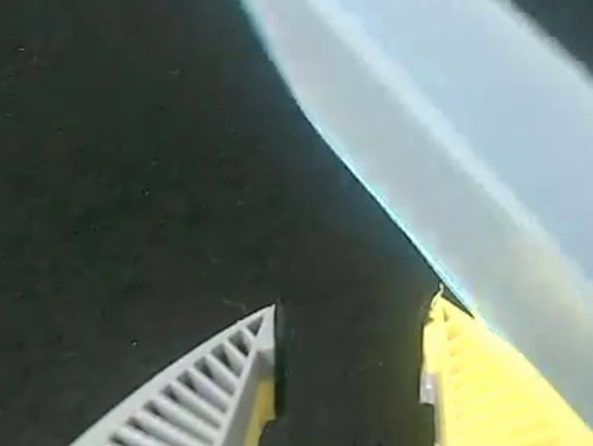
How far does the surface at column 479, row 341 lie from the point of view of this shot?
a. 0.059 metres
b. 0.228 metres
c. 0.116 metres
c

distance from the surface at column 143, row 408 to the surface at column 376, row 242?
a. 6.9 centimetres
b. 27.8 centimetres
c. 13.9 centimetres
c

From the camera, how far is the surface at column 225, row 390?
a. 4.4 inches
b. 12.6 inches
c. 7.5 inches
a

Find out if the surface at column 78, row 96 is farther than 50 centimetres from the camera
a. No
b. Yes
a

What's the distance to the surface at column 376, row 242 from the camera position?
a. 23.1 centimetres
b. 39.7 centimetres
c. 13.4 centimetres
a

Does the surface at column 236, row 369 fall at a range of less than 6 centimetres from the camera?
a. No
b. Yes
a

